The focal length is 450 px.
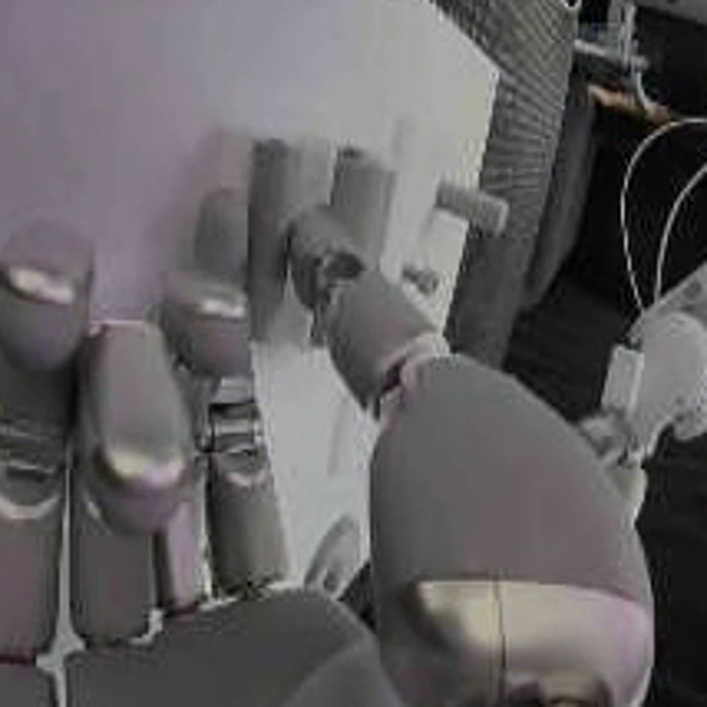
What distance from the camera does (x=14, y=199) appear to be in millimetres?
79

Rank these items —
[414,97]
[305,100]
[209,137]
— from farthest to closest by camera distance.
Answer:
1. [414,97]
2. [305,100]
3. [209,137]

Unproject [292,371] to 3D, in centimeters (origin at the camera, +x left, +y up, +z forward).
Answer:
(2.8, -0.7, 20.2)

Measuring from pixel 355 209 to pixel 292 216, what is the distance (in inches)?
0.90

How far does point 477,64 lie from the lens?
0.28m

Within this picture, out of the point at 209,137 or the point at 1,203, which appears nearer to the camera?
the point at 1,203

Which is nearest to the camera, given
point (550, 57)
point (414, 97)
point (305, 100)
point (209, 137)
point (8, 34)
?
point (8, 34)

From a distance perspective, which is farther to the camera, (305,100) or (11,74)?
(305,100)

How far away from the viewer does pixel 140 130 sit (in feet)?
0.33

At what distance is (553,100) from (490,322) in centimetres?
26.0

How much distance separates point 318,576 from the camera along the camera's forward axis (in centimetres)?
29.8

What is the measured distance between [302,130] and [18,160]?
3.98 inches

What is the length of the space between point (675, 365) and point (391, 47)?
36.7 cm

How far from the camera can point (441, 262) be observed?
1.057ft

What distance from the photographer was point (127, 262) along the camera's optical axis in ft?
0.37

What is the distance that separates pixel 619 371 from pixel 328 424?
315 mm

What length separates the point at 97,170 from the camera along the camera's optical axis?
0.313 ft

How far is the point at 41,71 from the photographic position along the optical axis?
0.07 m

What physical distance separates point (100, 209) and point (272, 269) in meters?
0.06

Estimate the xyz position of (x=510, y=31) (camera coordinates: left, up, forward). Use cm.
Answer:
(-14.0, 21.6, 33.0)

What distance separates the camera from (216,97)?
0.390 feet

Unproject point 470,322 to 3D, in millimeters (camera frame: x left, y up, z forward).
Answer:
(-127, 27, 474)
